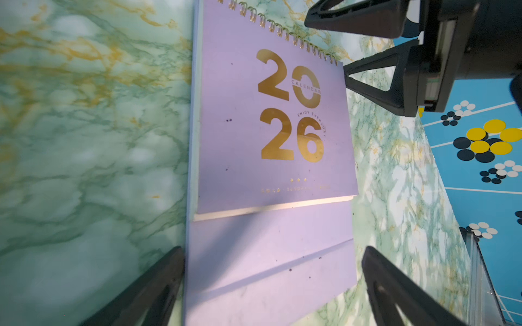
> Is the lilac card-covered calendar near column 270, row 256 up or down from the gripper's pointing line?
Down.
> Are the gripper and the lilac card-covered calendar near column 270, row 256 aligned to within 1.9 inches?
Yes.
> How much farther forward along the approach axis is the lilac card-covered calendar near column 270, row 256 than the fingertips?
1.5 centimetres.
